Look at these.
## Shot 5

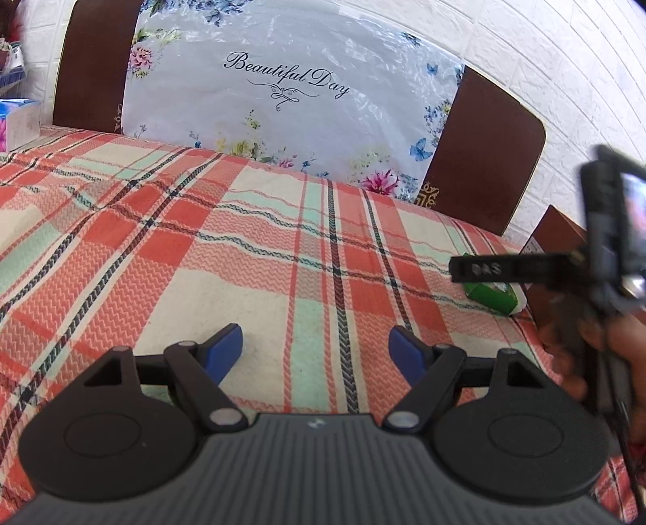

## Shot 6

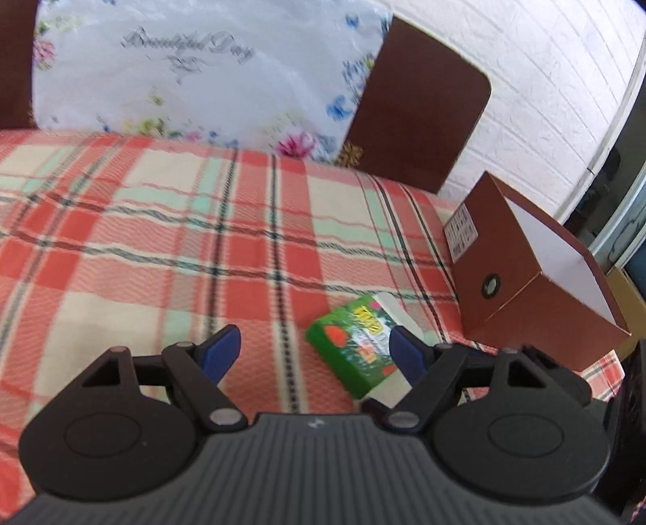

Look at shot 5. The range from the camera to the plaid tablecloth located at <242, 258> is 20.3 cm.
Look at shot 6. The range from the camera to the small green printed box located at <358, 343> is 18.9 cm.
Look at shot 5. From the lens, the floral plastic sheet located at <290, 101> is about 35.8 cm away.
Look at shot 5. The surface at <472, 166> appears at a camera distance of 41.2 cm.
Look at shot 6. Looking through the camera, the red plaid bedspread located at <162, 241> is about 21.3 cm away.
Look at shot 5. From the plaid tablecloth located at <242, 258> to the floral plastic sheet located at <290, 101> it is 26.0 cm.
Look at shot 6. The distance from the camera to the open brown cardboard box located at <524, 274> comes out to 20.8 cm.
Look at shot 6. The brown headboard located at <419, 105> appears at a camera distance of 37.4 cm.
